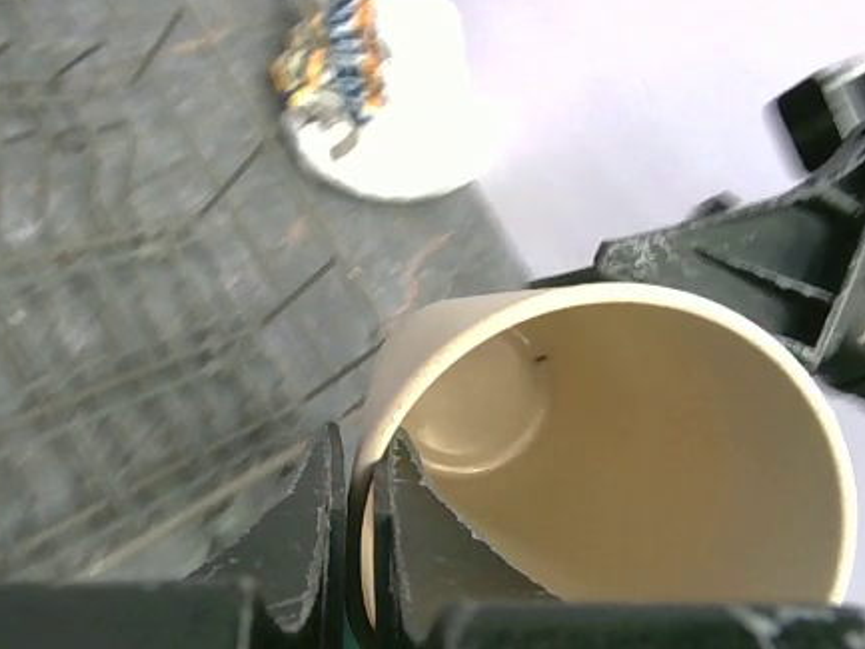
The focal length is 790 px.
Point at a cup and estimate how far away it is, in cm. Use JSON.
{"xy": [622, 434], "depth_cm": 19.3}
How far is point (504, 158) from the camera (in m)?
0.818
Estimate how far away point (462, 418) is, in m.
0.236
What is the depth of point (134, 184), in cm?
51.1
